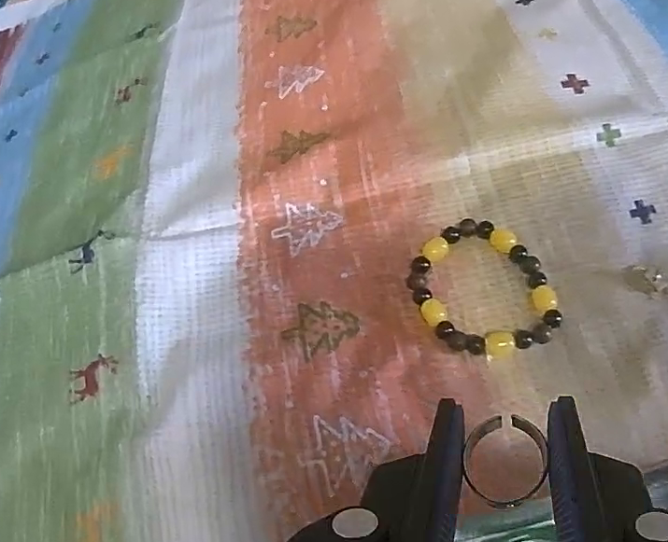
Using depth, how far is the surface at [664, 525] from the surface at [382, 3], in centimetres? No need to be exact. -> Around 45 cm
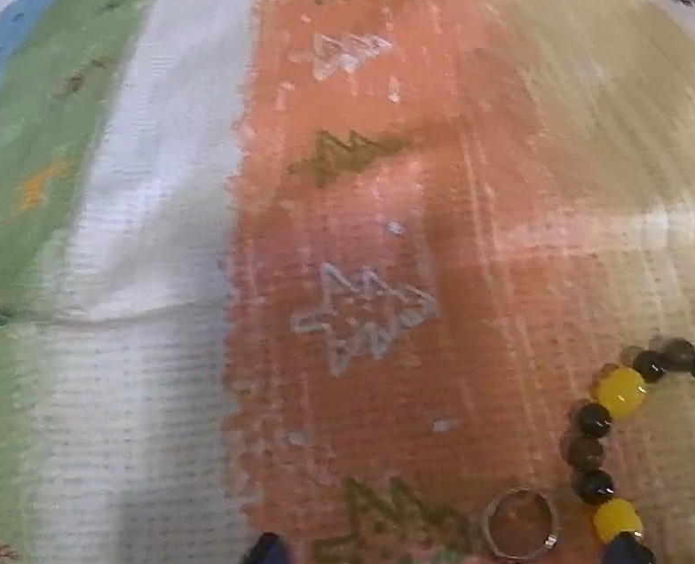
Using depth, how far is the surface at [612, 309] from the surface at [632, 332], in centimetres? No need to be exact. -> Around 1 cm
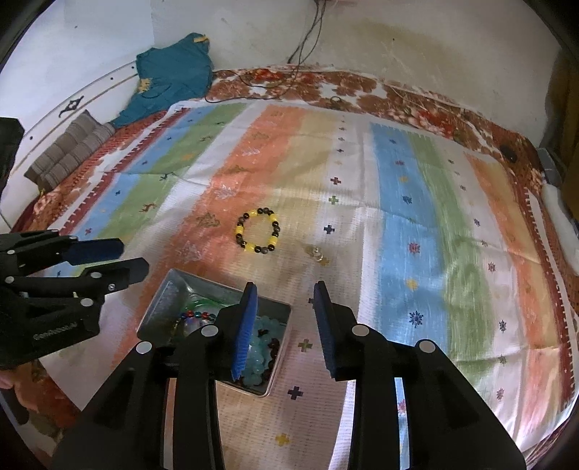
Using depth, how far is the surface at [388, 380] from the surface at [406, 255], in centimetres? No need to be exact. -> Around 29 cm
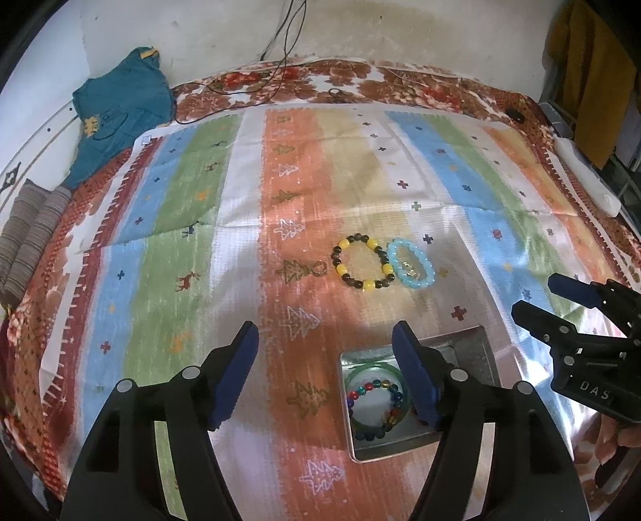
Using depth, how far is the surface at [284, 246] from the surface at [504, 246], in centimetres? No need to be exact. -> Around 34 cm
